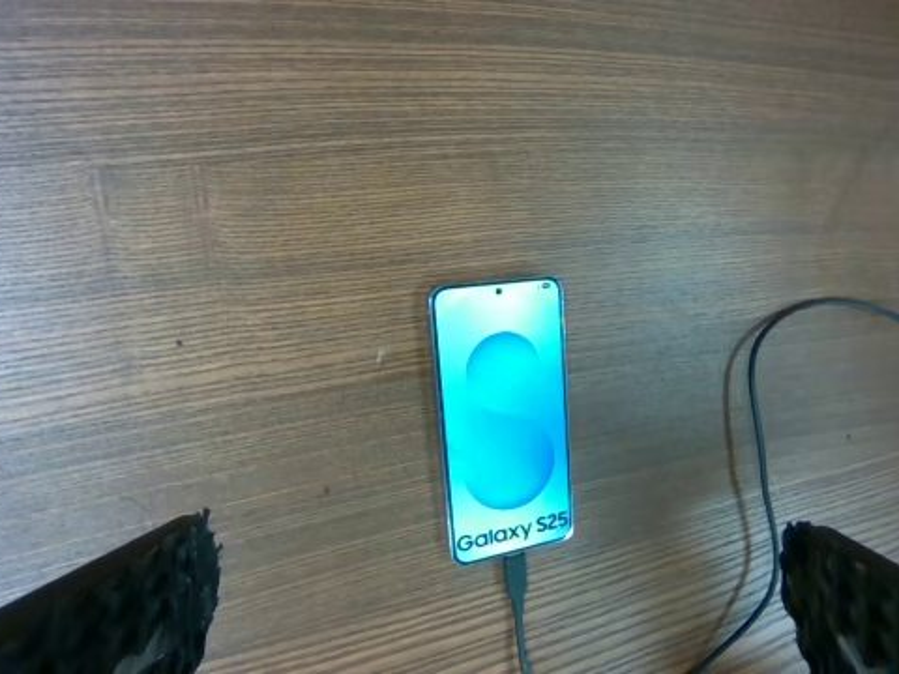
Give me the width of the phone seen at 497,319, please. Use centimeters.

I'd put it at 6.8 cm.

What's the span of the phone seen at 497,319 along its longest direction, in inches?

around 5.6 in

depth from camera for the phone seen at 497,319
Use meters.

The depth is 0.305 m.

